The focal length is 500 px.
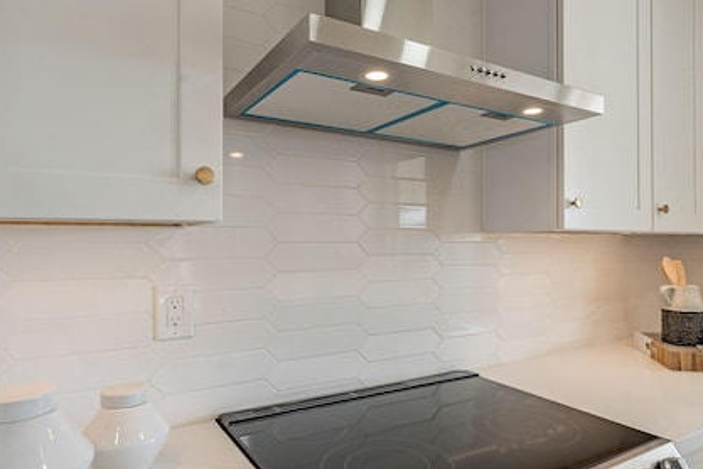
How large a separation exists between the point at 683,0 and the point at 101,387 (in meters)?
2.13

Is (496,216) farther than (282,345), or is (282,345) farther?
(496,216)

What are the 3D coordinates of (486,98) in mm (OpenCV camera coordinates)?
(284, -283, 1031)

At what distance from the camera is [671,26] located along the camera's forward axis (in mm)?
1647

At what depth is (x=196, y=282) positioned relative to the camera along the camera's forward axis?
47.1 inches

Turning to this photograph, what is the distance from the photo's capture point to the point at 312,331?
1.34m

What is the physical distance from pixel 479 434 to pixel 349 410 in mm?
329

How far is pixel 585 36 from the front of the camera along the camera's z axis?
1392mm

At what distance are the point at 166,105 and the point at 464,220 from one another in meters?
1.01

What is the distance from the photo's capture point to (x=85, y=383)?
1083 millimetres

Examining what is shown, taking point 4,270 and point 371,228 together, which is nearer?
point 4,270

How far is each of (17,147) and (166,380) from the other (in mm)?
617

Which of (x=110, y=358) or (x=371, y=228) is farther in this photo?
(x=371, y=228)

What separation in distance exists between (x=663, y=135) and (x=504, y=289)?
735 millimetres

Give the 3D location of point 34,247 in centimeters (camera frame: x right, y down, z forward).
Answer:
(-63, 3, 105)

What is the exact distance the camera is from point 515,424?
1.14m

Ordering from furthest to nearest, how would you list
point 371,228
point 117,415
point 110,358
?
point 371,228
point 110,358
point 117,415

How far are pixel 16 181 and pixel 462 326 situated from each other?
1245 mm

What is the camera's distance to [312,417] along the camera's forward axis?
47.6 inches

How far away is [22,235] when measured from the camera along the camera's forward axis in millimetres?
1038

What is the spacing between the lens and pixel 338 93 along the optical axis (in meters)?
1.03

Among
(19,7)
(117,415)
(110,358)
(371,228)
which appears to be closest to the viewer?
(19,7)

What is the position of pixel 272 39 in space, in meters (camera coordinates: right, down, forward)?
(-0.20, -0.49, 1.29)
